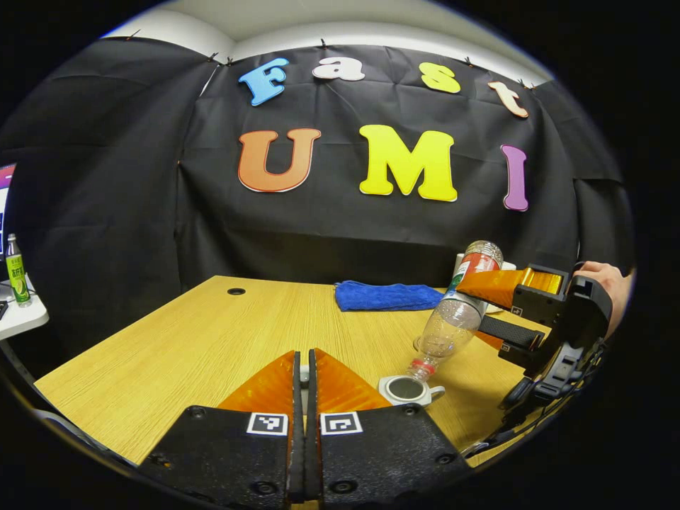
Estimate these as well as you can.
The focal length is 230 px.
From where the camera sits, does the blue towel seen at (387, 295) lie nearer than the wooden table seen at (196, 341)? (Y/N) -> N
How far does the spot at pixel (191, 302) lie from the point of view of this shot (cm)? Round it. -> Maybe 45 cm.
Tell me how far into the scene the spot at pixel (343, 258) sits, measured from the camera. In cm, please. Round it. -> Approximately 72 cm.
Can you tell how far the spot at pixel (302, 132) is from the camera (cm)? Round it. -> About 70 cm.
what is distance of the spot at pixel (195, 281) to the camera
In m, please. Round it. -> The camera is 0.74 m from the spot at pixel (195, 281).
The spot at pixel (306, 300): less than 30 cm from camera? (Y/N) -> N
